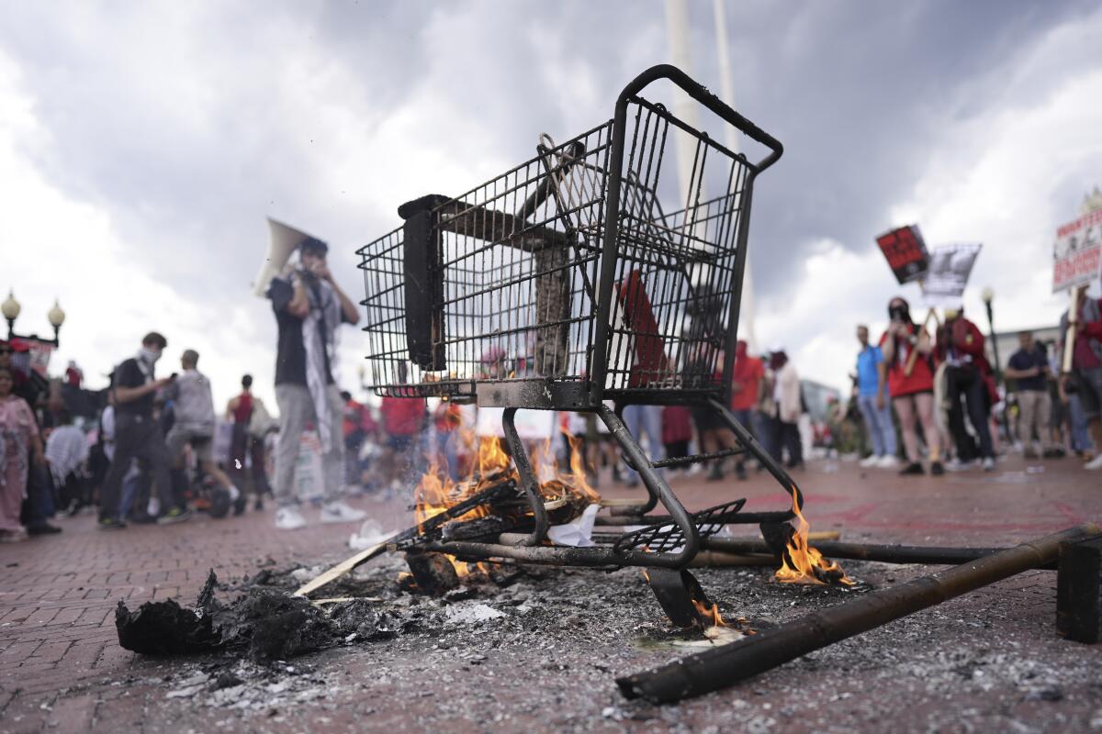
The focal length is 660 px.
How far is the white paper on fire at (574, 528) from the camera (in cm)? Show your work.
Endpoints: (548, 536), (599, 506)
Actual span ≈ 27.2 cm
Span in pixels = √((599 − 548)² + (536 − 506)²) = 59 px
Depth = focal length × actual span ÷ span in pixels = 660 × 27.2 ÷ 59 = 304.3 cm
